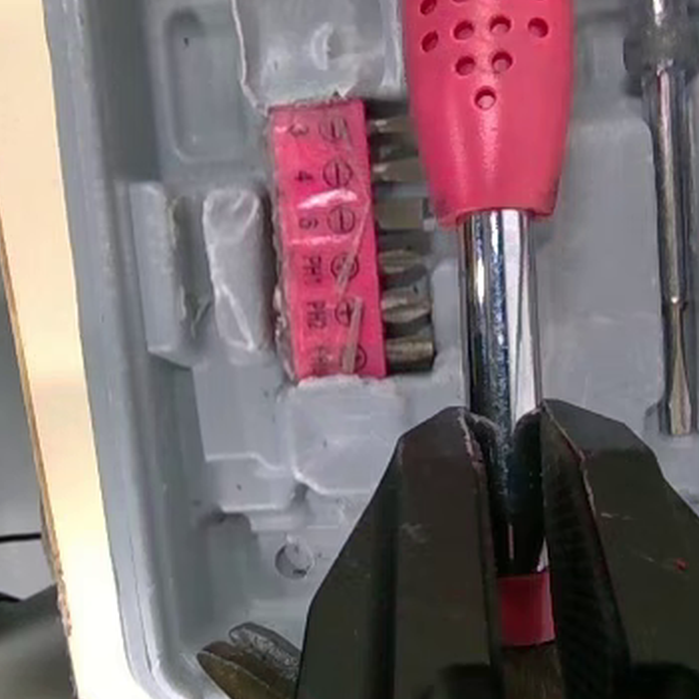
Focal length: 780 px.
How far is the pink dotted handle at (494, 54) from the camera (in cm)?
10.9
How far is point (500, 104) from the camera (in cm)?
10.2
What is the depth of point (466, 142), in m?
0.10
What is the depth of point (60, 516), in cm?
16.1
